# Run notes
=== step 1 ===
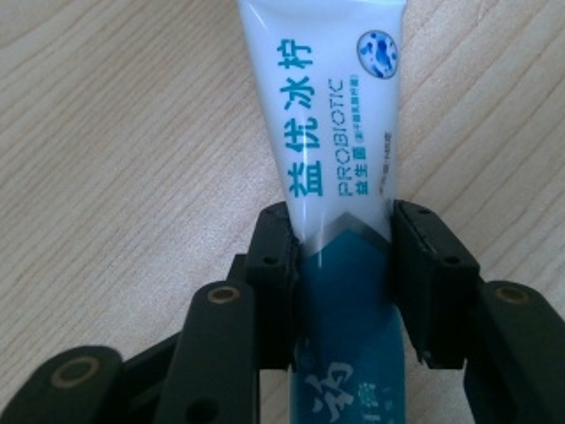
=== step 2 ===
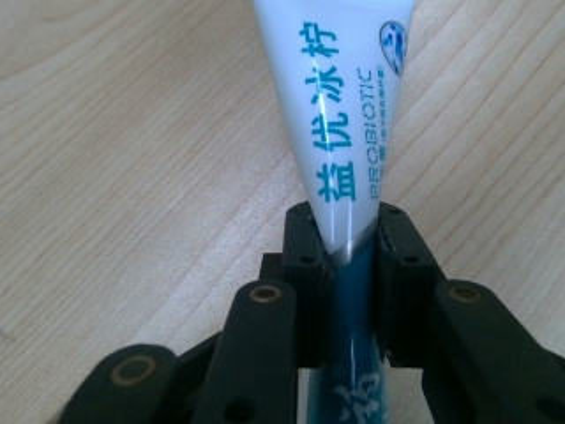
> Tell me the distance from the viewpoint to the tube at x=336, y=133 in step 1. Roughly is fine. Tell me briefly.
Roughly 0.08 meters.
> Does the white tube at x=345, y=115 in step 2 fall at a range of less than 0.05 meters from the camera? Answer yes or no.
no
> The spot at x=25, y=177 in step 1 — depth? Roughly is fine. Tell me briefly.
The depth is 0.12 meters.
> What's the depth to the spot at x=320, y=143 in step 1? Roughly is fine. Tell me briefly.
Roughly 0.08 meters from the viewpoint.
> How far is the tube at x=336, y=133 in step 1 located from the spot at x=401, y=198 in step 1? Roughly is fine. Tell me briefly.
Roughly 0.04 meters.
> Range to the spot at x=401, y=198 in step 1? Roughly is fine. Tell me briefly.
Looks like 0.11 meters.
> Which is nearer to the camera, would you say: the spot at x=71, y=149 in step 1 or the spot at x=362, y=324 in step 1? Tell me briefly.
That's the spot at x=362, y=324 in step 1.
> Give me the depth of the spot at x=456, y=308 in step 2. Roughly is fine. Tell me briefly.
It's about 0.07 meters away.
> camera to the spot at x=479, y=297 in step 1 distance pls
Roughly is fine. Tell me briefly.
The spot at x=479, y=297 in step 1 sits about 0.07 meters away.
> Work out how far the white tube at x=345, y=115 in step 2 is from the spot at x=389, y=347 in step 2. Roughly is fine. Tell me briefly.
approx 0.05 meters
